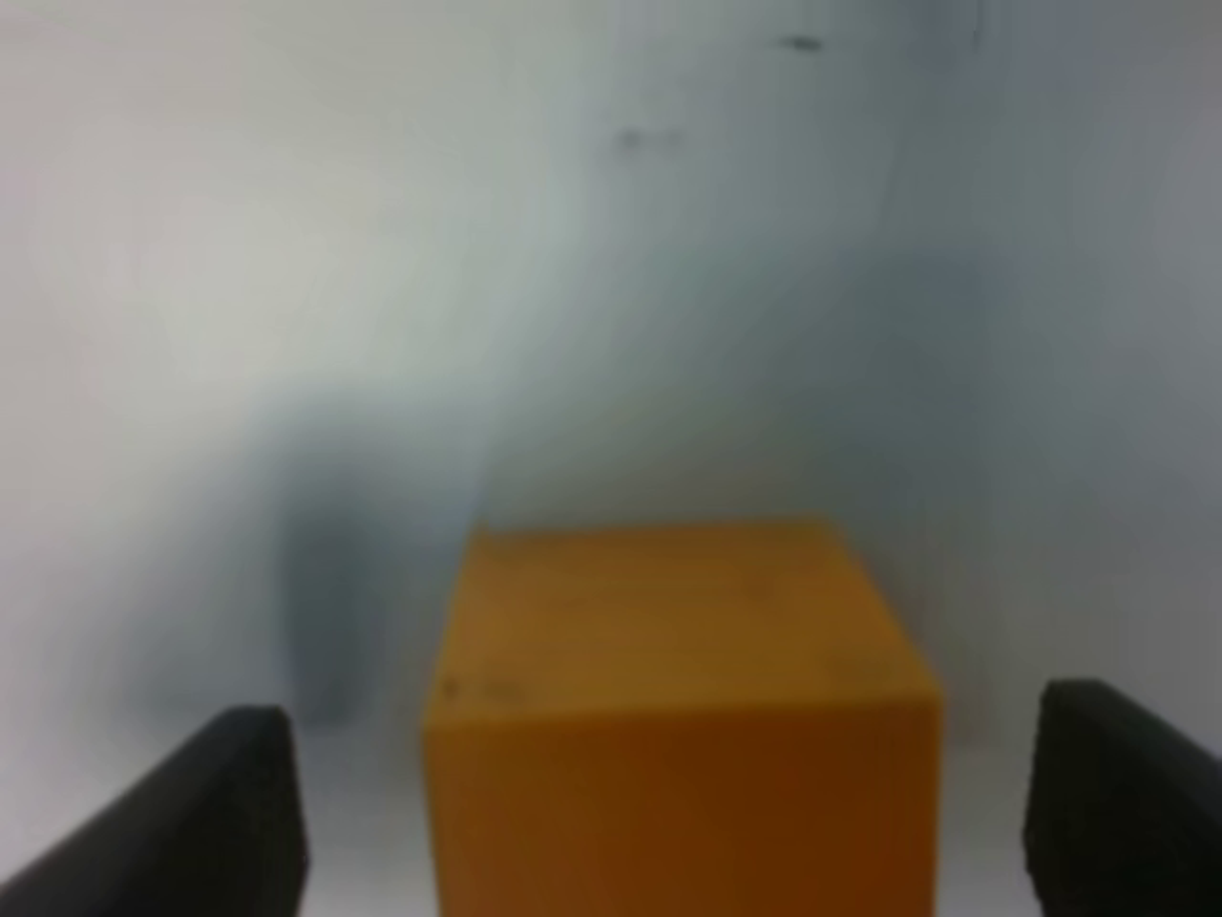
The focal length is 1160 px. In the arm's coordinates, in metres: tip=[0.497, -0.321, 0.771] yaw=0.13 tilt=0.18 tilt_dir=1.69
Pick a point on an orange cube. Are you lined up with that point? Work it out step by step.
Orange cube: pixel (682, 690)
Going straight down, the gripper lands at: (639, 750)
Offset right in the picture ≈ 0.001 m
Offset up in the picture ≈ 0.018 m
Picture right, in the arm's axes = (cos(yaw), sin(yaw)) = (cos(0.13), sin(0.13)) = (0.992, 0.130)
Picture up, in the arm's axes = (-sin(yaw), cos(yaw)) = (-0.130, 0.992)
Move = offset right × picture right + offset up × picture up = 0.001 × (0.992, 0.130) + 0.018 × (-0.130, 0.992) = (-0.001, 0.018) m
Target = tip + move = (0.497, -0.321) + (-0.001, 0.018) = (0.496, -0.303) m
Distance to move = √((-0.001)² + 0.018²) = 0.018 m
Lined up (within 0.02 m)? 0.018 < 0.02, so yes
